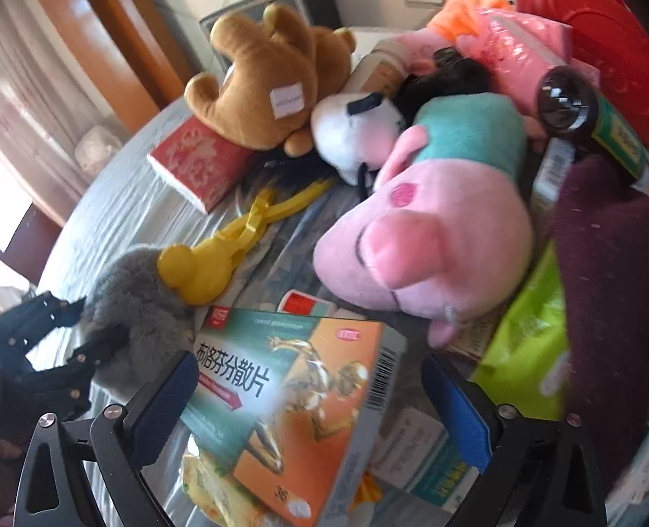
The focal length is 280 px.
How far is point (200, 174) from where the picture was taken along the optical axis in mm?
222

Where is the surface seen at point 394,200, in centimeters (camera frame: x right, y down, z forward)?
(3.4, -3.0, 12.6)

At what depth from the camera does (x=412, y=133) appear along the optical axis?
145 mm

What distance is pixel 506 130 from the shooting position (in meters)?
0.125

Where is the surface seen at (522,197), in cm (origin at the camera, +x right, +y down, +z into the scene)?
(11.1, -3.7, 12.1)

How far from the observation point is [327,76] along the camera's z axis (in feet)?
0.630

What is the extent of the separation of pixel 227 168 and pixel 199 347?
159 millimetres

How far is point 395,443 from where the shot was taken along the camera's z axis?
0.100 metres

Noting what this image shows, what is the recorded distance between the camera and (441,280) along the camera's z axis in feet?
0.349

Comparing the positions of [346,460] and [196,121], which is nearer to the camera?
[346,460]

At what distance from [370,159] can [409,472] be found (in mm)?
183

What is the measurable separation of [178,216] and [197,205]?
0.148ft

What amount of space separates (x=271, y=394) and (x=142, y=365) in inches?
4.45

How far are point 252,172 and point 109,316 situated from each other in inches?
7.46

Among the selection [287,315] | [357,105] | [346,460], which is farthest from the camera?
[357,105]

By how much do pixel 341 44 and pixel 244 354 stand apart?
0.270 metres

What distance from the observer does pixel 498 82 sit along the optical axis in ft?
0.466

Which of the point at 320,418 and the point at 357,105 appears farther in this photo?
the point at 357,105

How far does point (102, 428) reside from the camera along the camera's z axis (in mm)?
49

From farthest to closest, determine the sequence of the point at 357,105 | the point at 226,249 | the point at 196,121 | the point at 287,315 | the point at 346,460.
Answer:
1. the point at 196,121
2. the point at 226,249
3. the point at 357,105
4. the point at 287,315
5. the point at 346,460

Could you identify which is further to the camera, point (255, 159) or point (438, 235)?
point (255, 159)

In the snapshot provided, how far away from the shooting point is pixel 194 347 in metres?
0.166

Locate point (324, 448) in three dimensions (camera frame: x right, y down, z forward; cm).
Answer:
(0.1, 6.1, 7.6)
